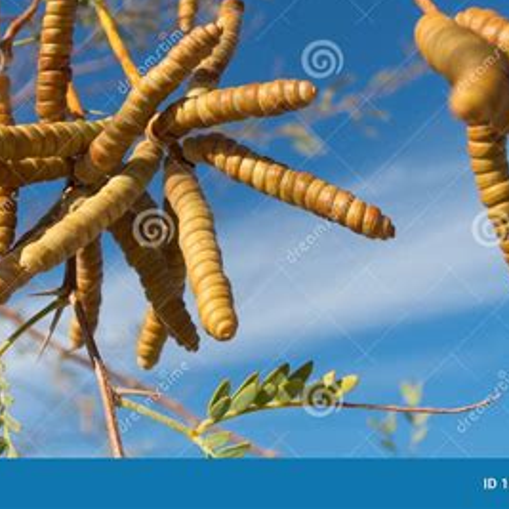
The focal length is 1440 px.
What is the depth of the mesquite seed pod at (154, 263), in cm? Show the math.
Edges: (141, 197), (192, 351)
Real span: about 2.6 cm
Span in the image = sqrt((192 - 141)^2 + (351 - 197)^2) = 162 px
Distance from the camera = focal length * real span / span in the image = 1440 * 2.6 / 162 = 23.1 cm
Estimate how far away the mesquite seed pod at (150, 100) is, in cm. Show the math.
Edges: (209, 23), (81, 180)
Real span: about 3.1 cm
Span in the image = sqrt((209 - 81)^2 + (180 - 23)^2) = 203 px
Distance from the camera = focal length * real span / span in the image = 1440 * 3.1 / 203 = 22.0 cm
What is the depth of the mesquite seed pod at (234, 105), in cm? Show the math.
Edges: (152, 126), (316, 88)
Real span: about 2.5 cm
Span in the image = sqrt((316 - 152)^2 + (126 - 88)^2) = 168 px
Distance from the camera = focal length * real span / span in the image = 1440 * 2.5 / 168 = 21.4 cm
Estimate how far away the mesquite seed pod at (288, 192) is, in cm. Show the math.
Edges: (184, 138), (395, 231)
Real span: about 3.4 cm
Span in the image = sqrt((395 - 184)^2 + (231 - 138)^2) = 231 px
Distance from the camera = focal length * real span / span in the image = 1440 * 3.4 / 231 = 21.2 cm
